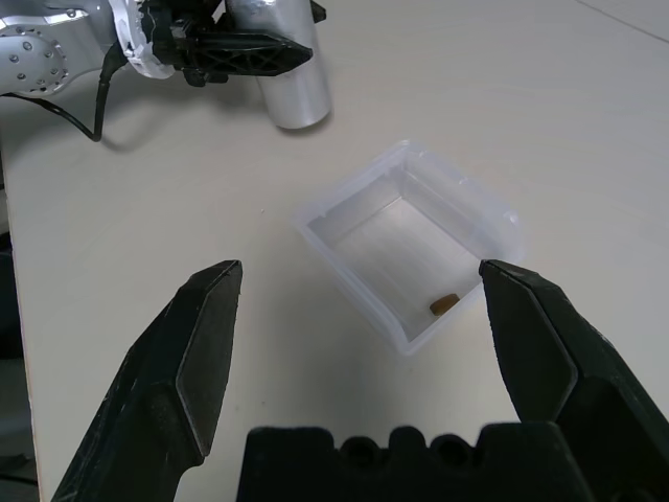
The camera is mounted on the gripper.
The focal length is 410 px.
[request] The box at x=402, y=252 and the spot at x=564, y=307: which is further from the camera?
[reply] the box at x=402, y=252
[request] In this picture, how far from the camera is the spot at x=349, y=301? (Unit: inches)
[reply] 10.2 inches
[request] How far are the box at x=402, y=252 and the spot at x=592, y=374 from each other? (Unit: inches)
[reply] 8.1 inches
[request] Does the spot at x=19, y=214 appear closer to the camera than the spot at x=360, y=21 in this picture?
[reply] yes
[request] How far into the scene is the spot at x=592, y=374, counting from the camera? (Unit: inches)
[reply] 2.9 inches
[request] Give me the depth of the spot at x=309, y=128. (Unit: inches)
[reply] 14.1 inches
[request] Please report the distance between the lens and the spot at x=585, y=381. (Unit: inches)
[reply] 2.9 inches
